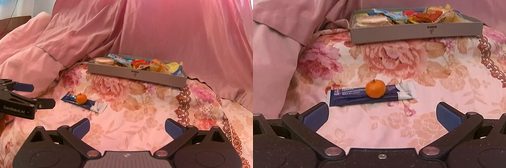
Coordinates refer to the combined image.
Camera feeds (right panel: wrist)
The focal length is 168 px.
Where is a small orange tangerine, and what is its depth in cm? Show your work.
Position in the image: (375, 88)
Edge pixels: (365, 87), (385, 90)
Size in the image = √((385 − 365)² + (90 − 87)²) = 20 px
Real size ≈ 3.6 cm
Depth = focal length × real size / size in the image = 168 × 3.6 / 20 = 30.2 cm
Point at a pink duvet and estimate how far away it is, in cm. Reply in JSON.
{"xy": [258, 43], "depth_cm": 22.0}
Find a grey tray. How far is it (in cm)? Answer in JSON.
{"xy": [416, 33], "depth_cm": 36.6}
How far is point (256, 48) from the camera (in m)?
0.215
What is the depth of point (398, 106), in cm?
29.2
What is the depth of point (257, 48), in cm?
21.6
